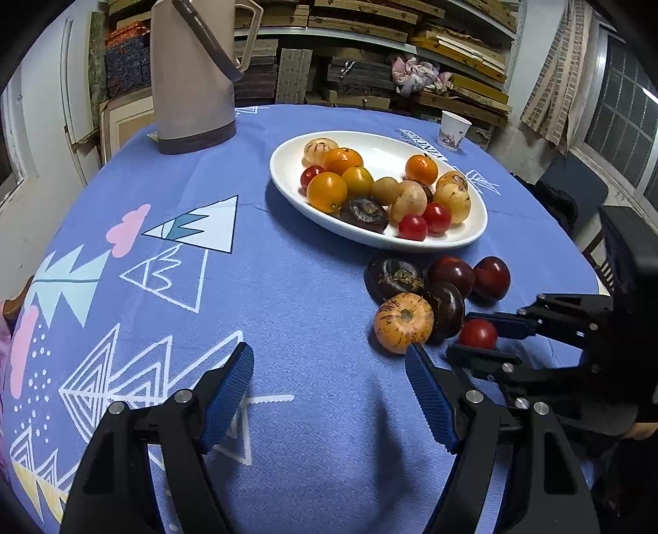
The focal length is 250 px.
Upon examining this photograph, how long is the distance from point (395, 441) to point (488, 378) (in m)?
0.07

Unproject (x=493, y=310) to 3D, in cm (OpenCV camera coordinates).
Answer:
(15.4, 2.8, 20.2)

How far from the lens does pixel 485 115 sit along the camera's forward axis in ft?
3.70

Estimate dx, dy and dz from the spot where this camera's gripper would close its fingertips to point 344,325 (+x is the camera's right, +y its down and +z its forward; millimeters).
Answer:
(11, -3, 46)

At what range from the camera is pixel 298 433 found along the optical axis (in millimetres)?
126

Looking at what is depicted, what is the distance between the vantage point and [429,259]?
23.0cm

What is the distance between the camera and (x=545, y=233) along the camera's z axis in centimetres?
32.2

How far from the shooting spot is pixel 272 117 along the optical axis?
1.495ft

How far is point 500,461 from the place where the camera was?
112 mm

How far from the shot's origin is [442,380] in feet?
0.27

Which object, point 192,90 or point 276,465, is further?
point 192,90

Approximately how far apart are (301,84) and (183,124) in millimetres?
1096

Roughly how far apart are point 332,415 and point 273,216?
7.45 inches

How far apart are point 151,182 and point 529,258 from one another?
534 mm

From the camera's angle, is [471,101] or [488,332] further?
[471,101]

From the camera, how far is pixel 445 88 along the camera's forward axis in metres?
1.02

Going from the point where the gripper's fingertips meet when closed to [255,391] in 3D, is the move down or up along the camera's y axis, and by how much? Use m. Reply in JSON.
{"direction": "down", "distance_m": 0.033}

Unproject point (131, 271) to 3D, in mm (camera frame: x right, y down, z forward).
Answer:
(-181, -8, 179)

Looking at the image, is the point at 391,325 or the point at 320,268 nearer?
the point at 391,325

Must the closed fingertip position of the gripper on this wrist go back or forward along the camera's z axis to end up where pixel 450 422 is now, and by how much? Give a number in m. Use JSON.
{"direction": "back", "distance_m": 0.066}

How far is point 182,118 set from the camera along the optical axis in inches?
11.71

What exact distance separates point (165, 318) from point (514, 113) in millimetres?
2032

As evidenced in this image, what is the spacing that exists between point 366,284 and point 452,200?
133mm

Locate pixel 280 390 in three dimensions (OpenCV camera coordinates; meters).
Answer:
(-0.030, 0.067, 0.141)

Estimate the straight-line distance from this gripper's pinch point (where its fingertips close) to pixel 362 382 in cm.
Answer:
4.2

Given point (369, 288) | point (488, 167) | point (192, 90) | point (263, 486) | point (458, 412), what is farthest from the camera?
point (488, 167)

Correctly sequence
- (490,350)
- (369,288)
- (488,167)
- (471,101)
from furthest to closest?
(471,101) → (488,167) → (369,288) → (490,350)
